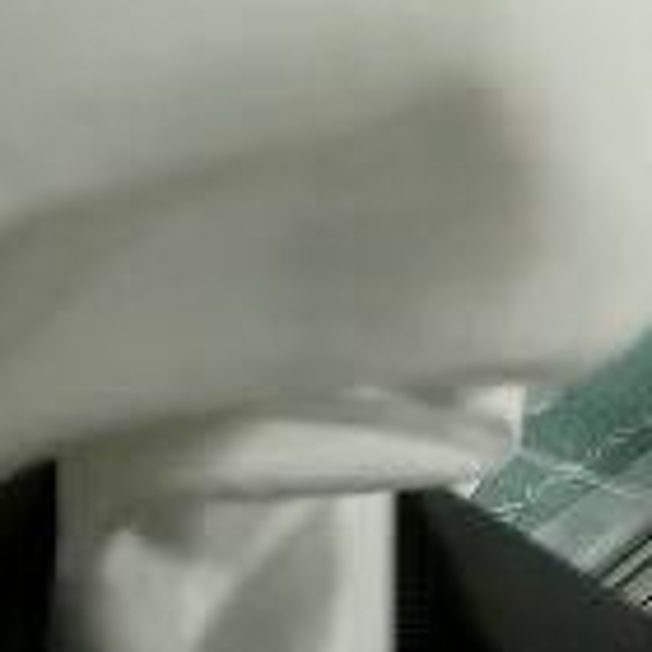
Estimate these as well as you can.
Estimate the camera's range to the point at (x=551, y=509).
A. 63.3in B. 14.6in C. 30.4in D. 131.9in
B
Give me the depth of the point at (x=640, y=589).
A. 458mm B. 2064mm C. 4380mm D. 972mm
A
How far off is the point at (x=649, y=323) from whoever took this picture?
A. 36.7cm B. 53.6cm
A
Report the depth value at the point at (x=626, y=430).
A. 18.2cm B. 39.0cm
B
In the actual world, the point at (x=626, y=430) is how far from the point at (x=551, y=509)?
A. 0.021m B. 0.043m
B
